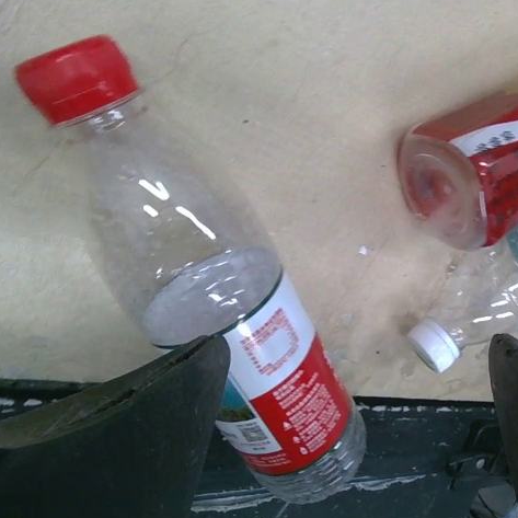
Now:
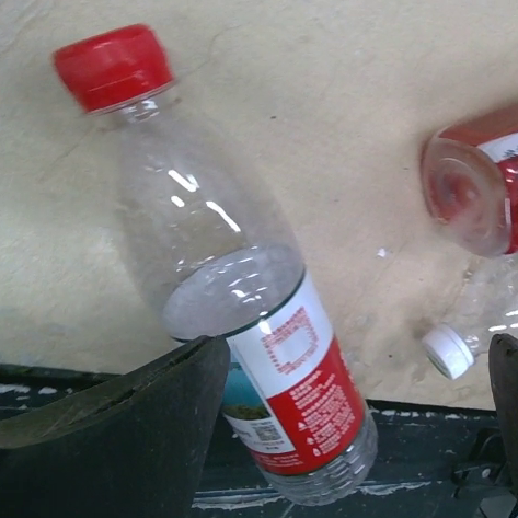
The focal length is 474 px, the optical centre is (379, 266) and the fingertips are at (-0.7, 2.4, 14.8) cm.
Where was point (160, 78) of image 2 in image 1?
[124, 88]
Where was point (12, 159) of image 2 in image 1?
out of view
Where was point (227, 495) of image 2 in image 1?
[220, 497]
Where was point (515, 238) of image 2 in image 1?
[492, 230]
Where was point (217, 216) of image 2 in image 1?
[190, 223]
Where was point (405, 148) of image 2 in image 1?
[381, 146]
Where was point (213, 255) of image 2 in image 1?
[192, 261]
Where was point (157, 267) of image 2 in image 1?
[135, 275]
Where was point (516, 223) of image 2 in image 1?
[493, 216]
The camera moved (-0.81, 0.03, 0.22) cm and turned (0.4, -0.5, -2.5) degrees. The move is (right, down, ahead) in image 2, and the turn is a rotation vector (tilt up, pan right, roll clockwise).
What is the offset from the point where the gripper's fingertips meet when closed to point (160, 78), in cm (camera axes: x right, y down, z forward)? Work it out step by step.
Match in image 1: (124, 88)
Lens distortion: small
Without the rotation = (124, 88) rotated by (-0.4, 0.5, 2.5) degrees = (138, 82)
Disparity in x = 138 - 160 = -22 px
Pixels from centre = 138 - 379 = -241 px
Depth = (focal length · move right - pixels from centre · move ahead) / disparity = (474 · (-0.81) - (-241) · 0.22) / (-22) = (-383.94 - (-53.02)) / (-22) = -330.92 / (-22) = 15.0 cm
Right of the camera = (x - centre x) · depth / focal length = (160 - 379) · 15.0 / 474 = -6.9 cm
Down from the camera = (y - centre y) · depth / focal length = (78 - 266) · 15.0 / 474 = -5.9 cm
Offset = (right, down, depth) - fingertips = (-6.9, -5.9, 15.0) - (-0.7, 2.4, 14.8) = (-6.2, -8.3, 0.2) cm
Is that point where the fingertips would close? no
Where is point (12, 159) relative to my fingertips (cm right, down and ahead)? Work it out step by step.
Match in image 1: out of view, so can't triangulate
Estimated depth ≈ 16.9 cm
Right of the camera ≈ -13.3 cm
Down from the camera ≈ -3.9 cm
Offset = (right, down, depth) - fingertips = (-13.3, -3.9, 16.9) - (-0.7, 2.4, 14.8) = (-12.6, -6.3, 2.1) cm
Is that point where the fingertips would close? no
